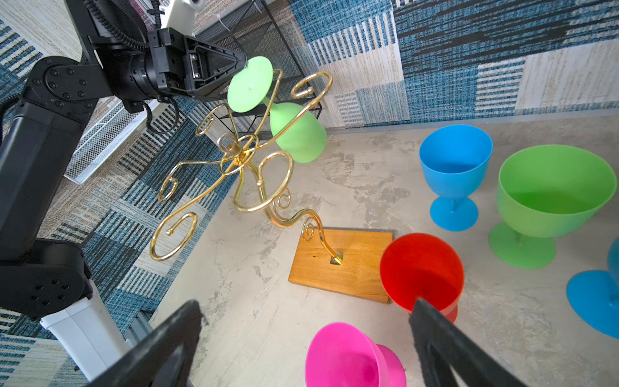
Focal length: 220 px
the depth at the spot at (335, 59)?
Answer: 56.1 centimetres.
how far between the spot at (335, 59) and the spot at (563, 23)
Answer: 40.3 centimetres.
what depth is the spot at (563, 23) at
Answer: 34.6 centimetres.
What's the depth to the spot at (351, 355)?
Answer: 29.5 centimetres.
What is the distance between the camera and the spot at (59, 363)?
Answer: 57.6 centimetres.
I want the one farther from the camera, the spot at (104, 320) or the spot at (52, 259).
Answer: The spot at (104, 320).
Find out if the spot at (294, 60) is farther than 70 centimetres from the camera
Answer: Nope.
